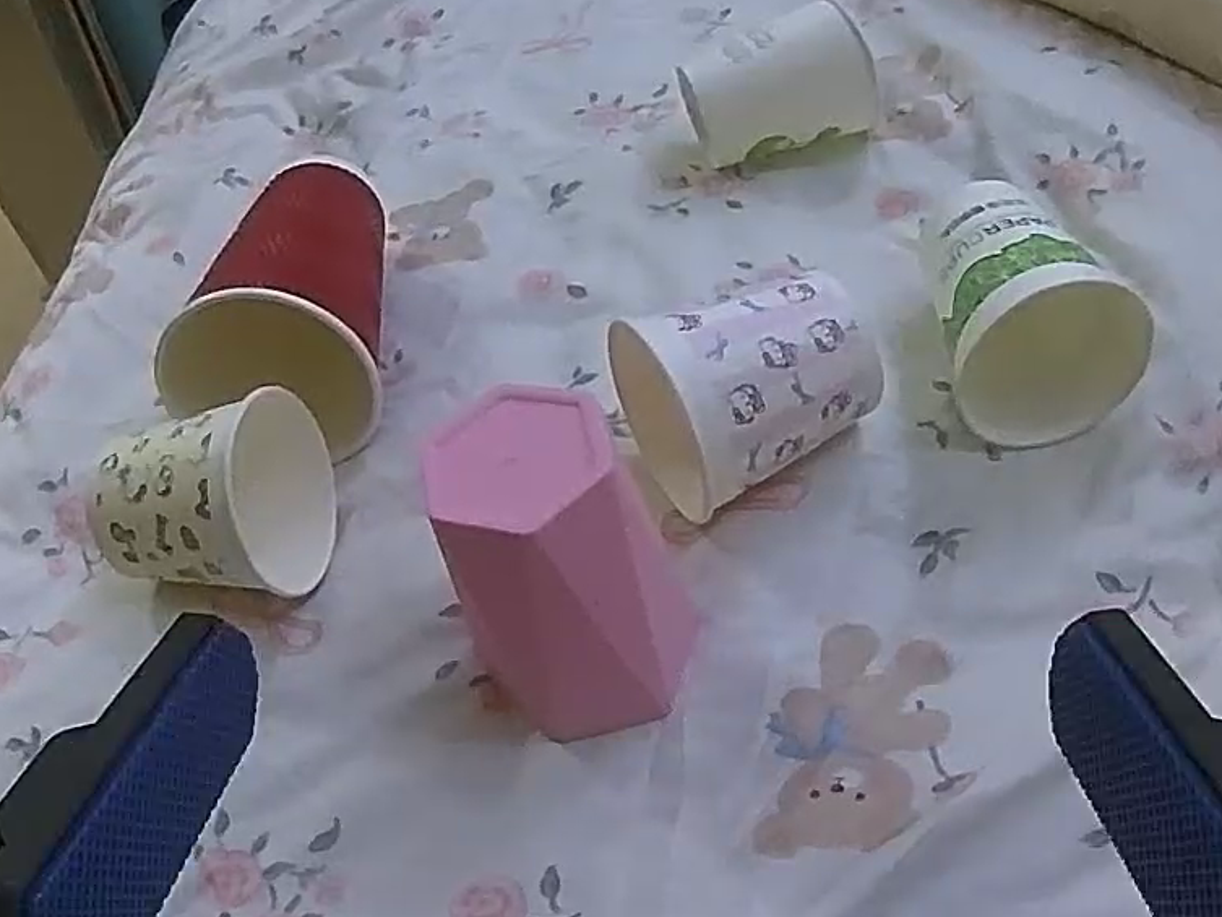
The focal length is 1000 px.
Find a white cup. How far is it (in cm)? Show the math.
Pixel: (783, 83)
Edge pixels: (692, 127), (871, 53)
Apparent size = sqrt((871 - 692)**2 + (127 - 53)**2) = 194 px
Actual size ~ 8.8 cm
Distance from the camera = focal length * actual size / apparent size = 1000 * 8.8 / 194 = 45.4 cm
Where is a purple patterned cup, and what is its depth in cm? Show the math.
Pixel: (750, 391)
Edge pixels: (713, 302), (789, 467)
Apparent size = sqrt((789 - 713)**2 + (467 - 302)**2) = 182 px
Actual size ~ 5.6 cm
Distance from the camera = focal length * actual size / apparent size = 1000 * 5.6 / 182 = 30.8 cm
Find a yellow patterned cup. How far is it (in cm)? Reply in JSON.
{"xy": [215, 497], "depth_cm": 28.5}
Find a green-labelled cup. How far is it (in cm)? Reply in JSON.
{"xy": [1034, 310], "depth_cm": 29.8}
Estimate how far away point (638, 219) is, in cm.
44.8
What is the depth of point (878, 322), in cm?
38.2
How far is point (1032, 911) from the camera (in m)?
0.213
